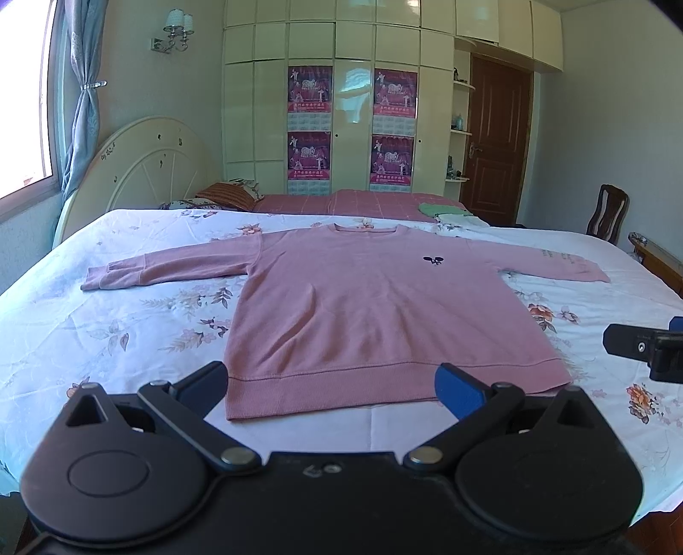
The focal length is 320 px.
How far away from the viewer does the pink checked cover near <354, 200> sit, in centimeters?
Estimated at 200.5cm.
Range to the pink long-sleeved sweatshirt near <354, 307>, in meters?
It's about 0.473m away.
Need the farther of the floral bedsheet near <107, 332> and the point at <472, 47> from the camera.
The point at <472, 47> is the farther one.
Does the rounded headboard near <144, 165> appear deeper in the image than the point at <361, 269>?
yes
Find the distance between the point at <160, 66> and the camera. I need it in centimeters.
It's 129.6cm away.
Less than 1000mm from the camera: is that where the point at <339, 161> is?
no
